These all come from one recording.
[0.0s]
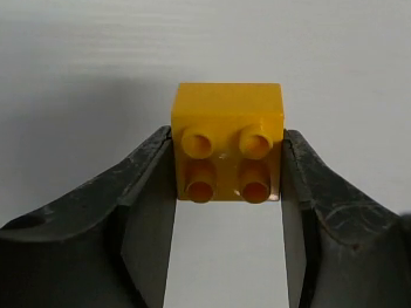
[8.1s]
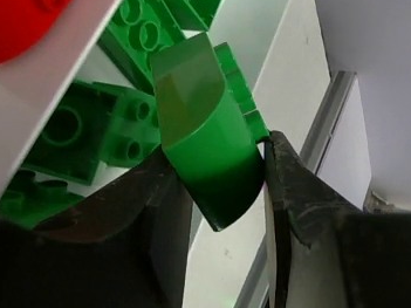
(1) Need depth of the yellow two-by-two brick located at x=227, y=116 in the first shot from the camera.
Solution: Approximately 12.8 cm
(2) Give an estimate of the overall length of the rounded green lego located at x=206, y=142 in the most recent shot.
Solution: Approximately 5.5 cm
